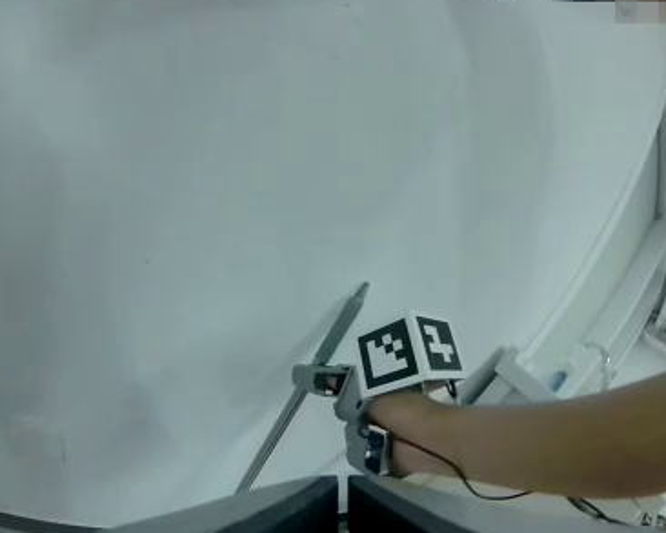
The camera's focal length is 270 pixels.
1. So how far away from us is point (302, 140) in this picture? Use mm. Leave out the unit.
271
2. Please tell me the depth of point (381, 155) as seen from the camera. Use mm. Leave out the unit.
309
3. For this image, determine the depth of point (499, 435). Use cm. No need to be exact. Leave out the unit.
16
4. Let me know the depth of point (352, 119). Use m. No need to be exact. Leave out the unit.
0.28
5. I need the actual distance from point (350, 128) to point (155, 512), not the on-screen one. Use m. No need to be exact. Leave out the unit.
0.70
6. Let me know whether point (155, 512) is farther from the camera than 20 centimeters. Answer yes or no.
yes
